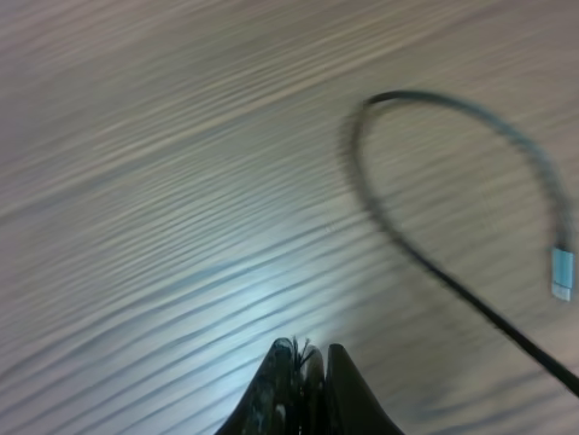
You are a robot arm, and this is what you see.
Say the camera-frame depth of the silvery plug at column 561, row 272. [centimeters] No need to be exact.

22 centimeters

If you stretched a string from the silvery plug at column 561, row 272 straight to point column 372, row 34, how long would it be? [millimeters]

201 millimeters

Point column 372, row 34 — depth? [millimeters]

274 millimeters

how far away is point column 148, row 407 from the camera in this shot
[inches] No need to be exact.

9 inches

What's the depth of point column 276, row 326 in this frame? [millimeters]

229 millimeters

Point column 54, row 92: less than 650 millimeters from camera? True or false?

true

